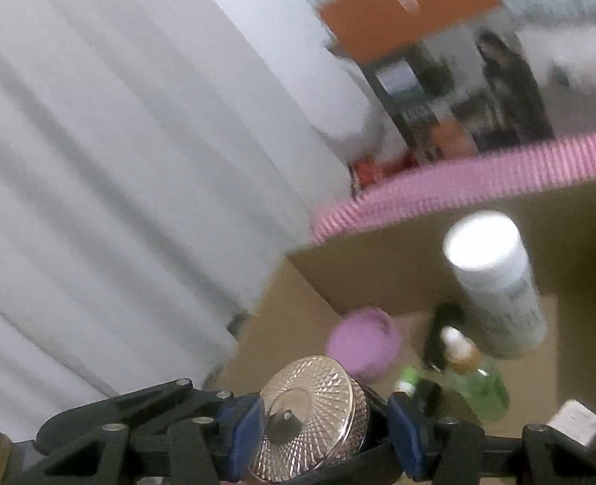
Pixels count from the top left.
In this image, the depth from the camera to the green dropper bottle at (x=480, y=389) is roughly 21.2 centimetres.
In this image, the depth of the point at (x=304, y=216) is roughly 157.9 centimetres.
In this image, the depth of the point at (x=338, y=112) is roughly 150.1 centimetres.
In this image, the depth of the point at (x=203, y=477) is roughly 6.5 centimetres.
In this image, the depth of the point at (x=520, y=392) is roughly 24.3 centimetres.
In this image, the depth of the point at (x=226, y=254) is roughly 133.8 centimetres.
